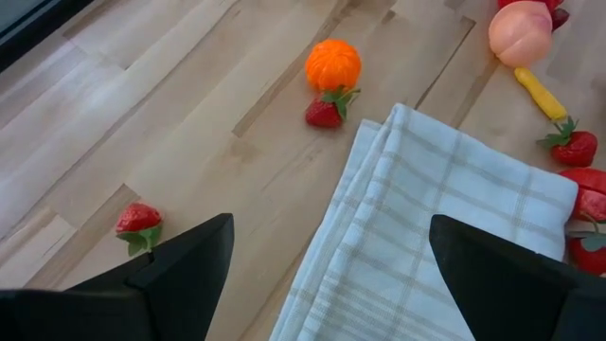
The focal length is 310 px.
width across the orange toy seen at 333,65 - 5.1 cm.
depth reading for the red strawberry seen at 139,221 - 24.0 cm.
